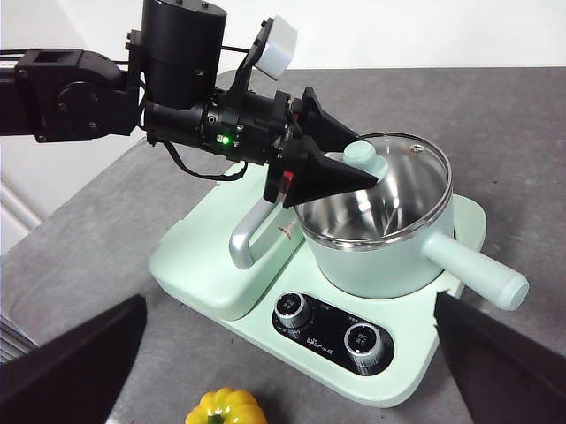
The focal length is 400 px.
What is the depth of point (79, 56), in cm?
30.9
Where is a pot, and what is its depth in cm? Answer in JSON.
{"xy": [380, 240], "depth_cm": 34.1}
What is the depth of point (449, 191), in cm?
35.6
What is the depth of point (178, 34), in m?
0.285
